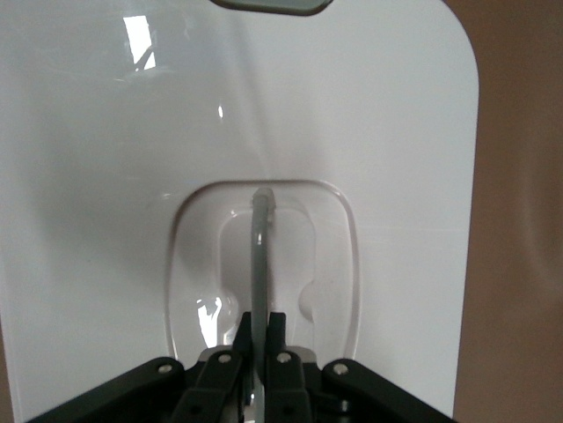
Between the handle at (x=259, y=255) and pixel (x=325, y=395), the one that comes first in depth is pixel (x=325, y=395).
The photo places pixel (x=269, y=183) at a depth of 0.164 meters.
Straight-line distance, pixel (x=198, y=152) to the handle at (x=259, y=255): 0.054 meters.
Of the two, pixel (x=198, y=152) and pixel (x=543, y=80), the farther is pixel (x=543, y=80).
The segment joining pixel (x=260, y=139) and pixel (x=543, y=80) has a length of 0.481 meters.
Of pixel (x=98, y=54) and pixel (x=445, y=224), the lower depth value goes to pixel (x=98, y=54).
